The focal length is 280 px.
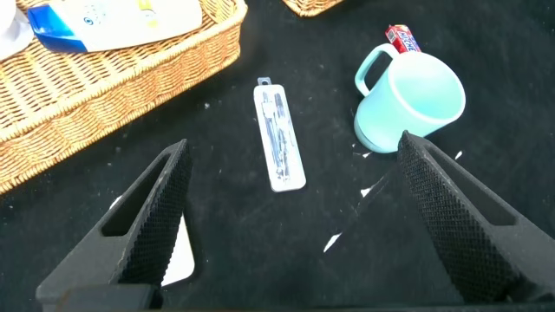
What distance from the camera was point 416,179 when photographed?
0.357ft

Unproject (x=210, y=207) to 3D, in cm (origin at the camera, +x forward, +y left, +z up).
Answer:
(27.6, 6.1, -5.2)

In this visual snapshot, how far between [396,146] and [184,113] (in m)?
0.238

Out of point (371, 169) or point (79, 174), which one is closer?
point (79, 174)

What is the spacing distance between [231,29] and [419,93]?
0.212 m

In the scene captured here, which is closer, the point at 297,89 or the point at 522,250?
the point at 522,250

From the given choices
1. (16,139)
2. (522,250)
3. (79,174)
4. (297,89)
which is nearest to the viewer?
(522,250)

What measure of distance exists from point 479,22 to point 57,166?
634 mm

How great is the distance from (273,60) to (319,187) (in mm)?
173

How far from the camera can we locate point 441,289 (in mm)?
287

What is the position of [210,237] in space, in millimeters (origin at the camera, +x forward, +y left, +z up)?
(265, 59, -79)

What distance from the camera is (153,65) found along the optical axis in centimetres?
25.2

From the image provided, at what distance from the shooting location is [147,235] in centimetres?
7.6

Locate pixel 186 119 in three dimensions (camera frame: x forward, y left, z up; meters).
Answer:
(0.307, 0.093, 0.039)

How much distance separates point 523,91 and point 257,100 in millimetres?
413

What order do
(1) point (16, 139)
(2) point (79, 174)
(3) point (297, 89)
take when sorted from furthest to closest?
(3) point (297, 89) > (2) point (79, 174) > (1) point (16, 139)

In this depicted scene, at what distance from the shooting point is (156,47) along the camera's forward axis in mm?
325

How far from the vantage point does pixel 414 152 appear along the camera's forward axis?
0.359 ft

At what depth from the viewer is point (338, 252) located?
0.925 ft

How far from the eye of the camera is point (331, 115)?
34.3 centimetres

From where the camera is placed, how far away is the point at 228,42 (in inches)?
12.15

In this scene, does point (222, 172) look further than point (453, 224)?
Yes
